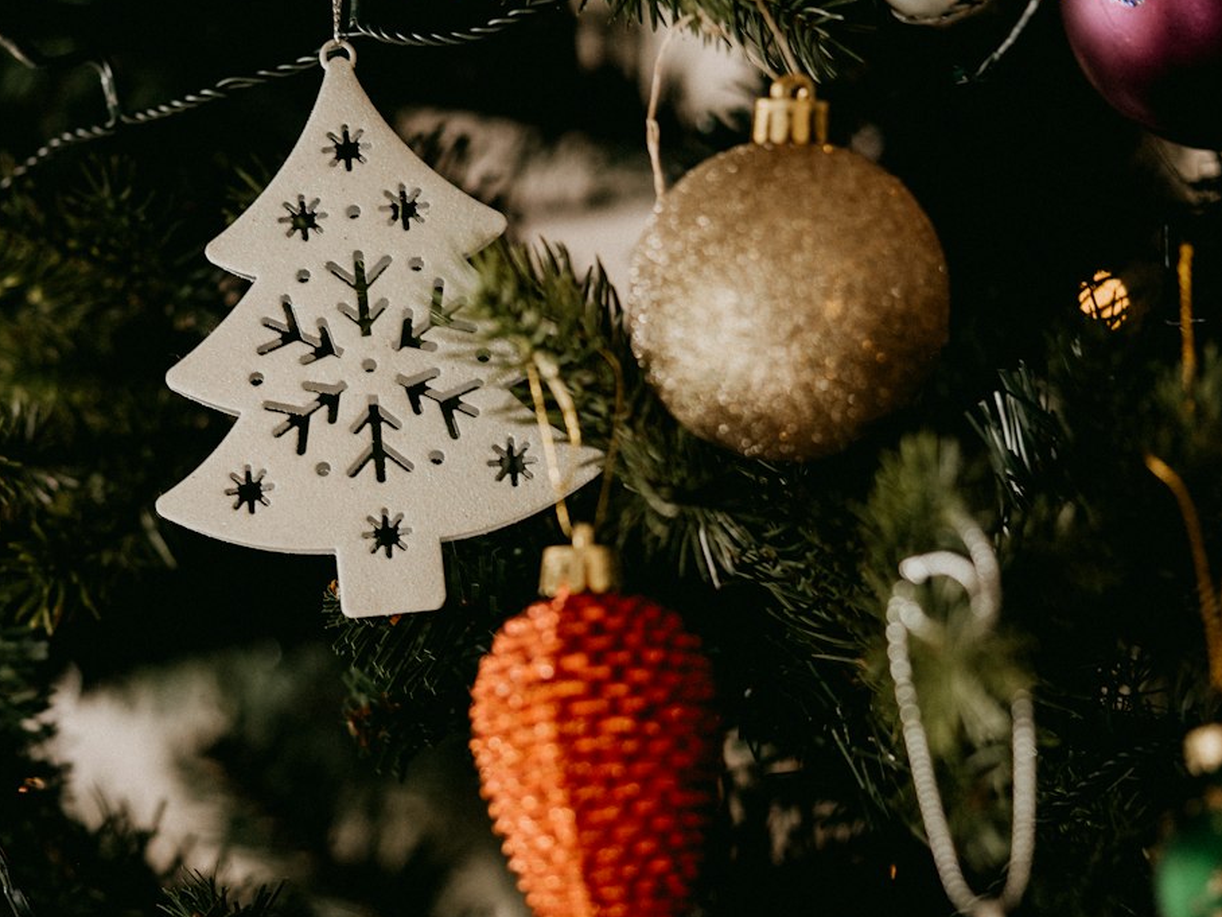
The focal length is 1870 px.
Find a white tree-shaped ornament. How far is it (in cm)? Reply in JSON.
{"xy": [358, 369], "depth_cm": 39.9}
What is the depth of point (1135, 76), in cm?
39.1
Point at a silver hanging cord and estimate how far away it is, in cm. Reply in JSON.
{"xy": [913, 717], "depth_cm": 31.5}
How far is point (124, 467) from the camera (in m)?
0.468
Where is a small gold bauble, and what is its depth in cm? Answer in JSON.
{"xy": [787, 298], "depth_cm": 32.7}
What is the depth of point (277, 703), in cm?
55.4
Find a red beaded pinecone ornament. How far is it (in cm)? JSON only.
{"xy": [598, 773], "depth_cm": 33.2}
